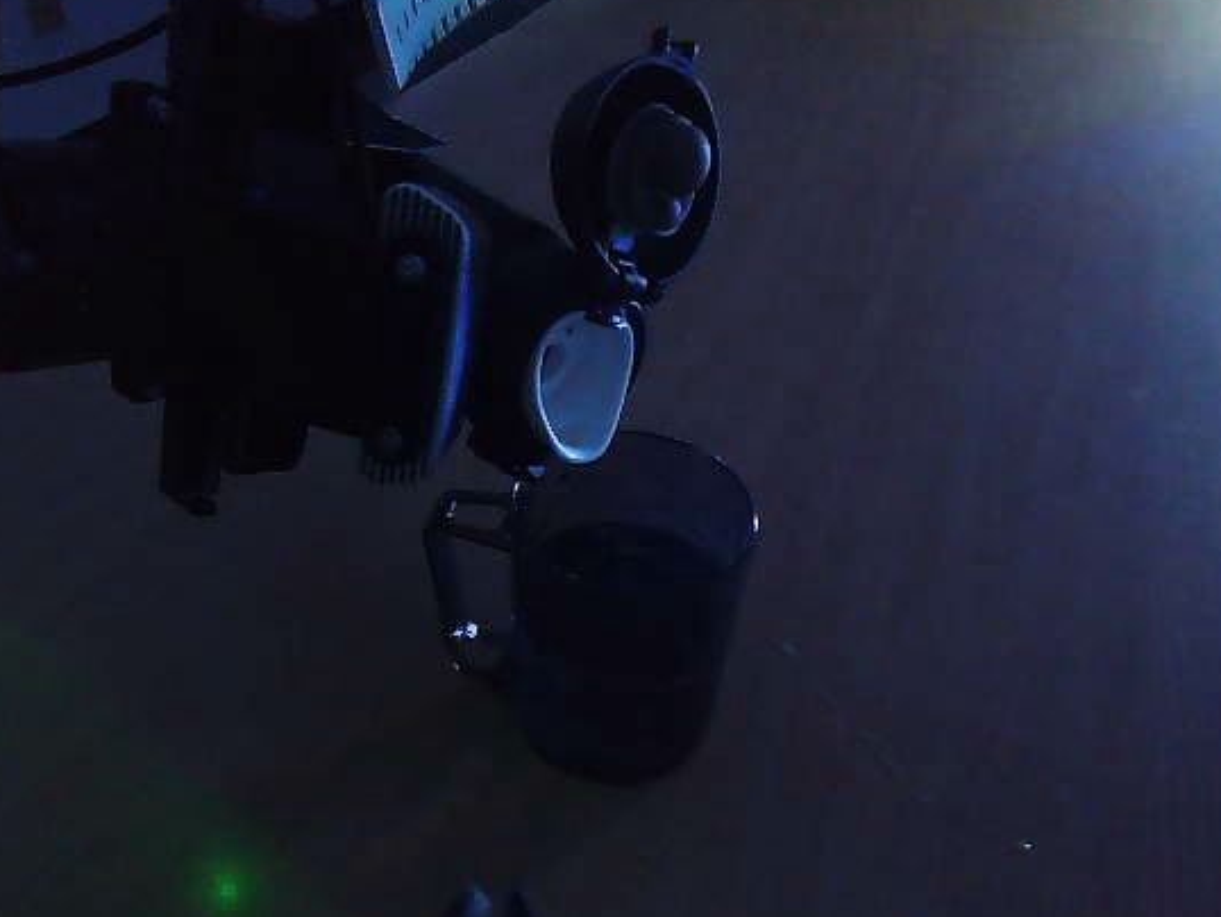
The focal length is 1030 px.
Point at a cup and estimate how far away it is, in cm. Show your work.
Location: (627, 545)
Edge pixels: (537, 750), (616, 438)
Span in pixels = sqrt((616 - 537)**2 + (750 - 438)**2) = 322 px
True span ~ 11.2 cm
Depth = focal length * true span / span in pixels = 1030 * 11.2 / 322 = 35.8 cm
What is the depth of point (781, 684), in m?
0.394
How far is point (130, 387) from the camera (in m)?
0.286
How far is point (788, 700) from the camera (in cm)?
38.9
